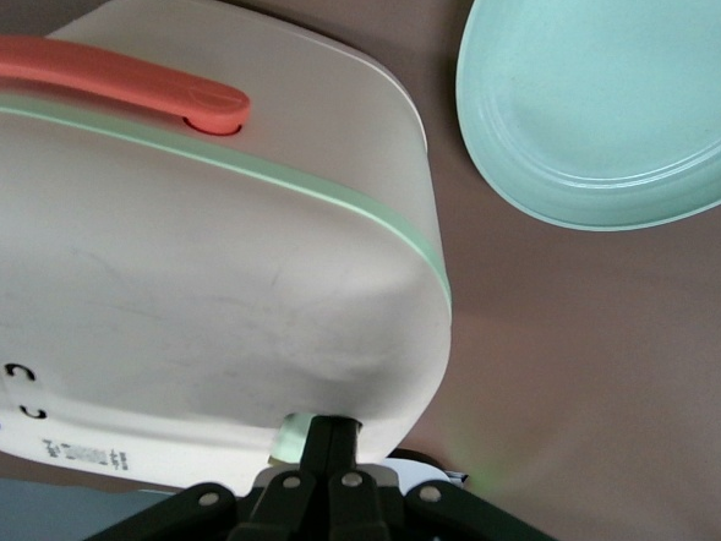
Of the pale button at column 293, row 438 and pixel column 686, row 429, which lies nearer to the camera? The pale button at column 293, row 438.
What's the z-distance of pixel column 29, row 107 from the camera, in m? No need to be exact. 0.12 m.
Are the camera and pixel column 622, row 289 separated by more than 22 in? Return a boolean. False
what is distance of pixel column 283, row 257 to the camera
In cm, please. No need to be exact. 12 cm.
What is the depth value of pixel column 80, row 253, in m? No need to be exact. 0.12 m.
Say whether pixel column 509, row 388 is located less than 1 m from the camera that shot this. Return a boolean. True
